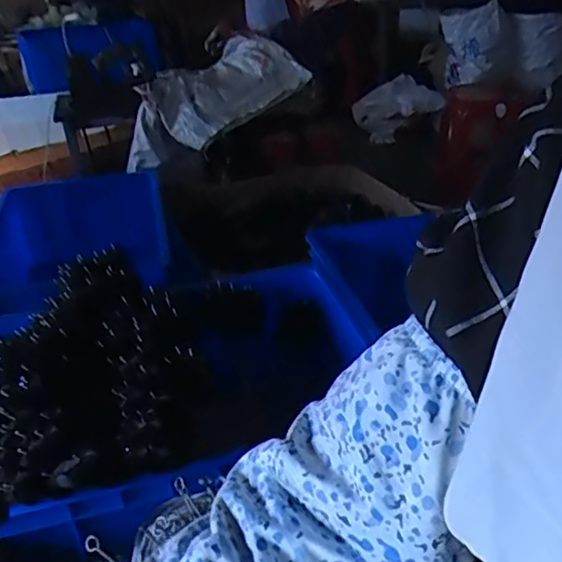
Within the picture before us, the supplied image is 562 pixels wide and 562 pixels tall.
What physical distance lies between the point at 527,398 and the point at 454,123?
8.296ft

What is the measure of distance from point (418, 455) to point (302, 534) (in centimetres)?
6.9

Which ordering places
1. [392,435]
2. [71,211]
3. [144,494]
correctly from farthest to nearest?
1. [71,211]
2. [144,494]
3. [392,435]

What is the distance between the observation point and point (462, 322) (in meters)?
0.230

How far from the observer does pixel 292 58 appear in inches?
69.24

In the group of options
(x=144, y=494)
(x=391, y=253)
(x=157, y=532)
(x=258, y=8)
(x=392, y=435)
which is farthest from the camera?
(x=258, y=8)

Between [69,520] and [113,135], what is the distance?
4.324ft

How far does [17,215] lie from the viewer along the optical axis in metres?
1.466

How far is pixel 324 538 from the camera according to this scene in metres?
0.269

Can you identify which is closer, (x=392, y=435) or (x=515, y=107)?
(x=392, y=435)

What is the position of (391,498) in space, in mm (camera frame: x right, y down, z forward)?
(44, 88, 243)

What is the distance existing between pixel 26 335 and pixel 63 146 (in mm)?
1213

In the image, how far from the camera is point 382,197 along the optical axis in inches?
66.05

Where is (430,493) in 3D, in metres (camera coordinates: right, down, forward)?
(0.058, 0.083, 0.235)

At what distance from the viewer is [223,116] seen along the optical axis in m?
1.671

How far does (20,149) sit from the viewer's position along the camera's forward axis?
68.36 inches

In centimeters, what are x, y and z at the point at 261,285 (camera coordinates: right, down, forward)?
(-3.2, 0.7, 98.9)

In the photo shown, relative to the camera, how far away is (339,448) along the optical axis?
0.265 metres

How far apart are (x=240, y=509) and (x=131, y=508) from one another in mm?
430

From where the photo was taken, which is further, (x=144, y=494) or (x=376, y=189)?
(x=376, y=189)

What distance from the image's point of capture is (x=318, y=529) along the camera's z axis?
27.2 cm

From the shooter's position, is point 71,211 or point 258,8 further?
point 258,8

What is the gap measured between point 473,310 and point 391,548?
0.102 m
